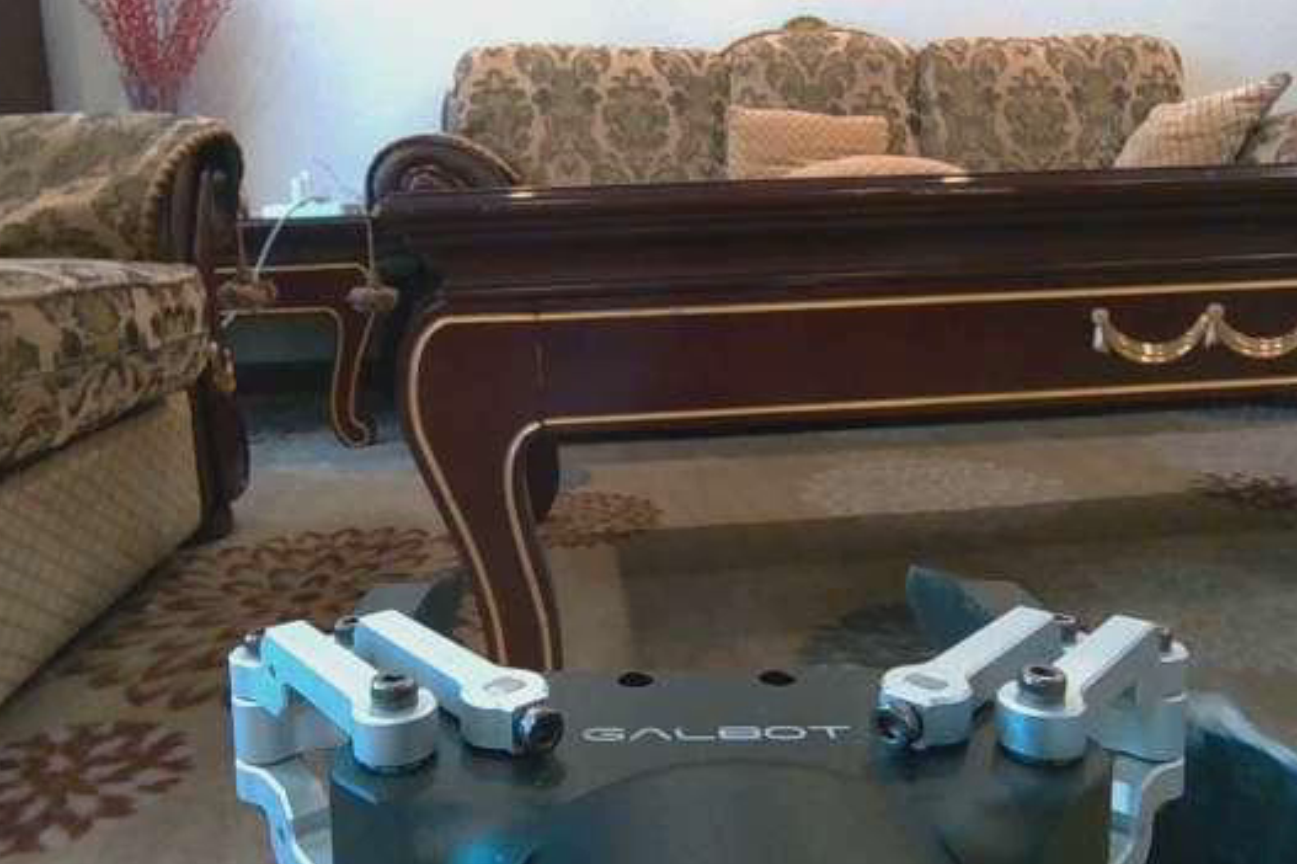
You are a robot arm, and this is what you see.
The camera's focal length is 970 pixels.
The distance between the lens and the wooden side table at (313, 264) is 2097 mm.
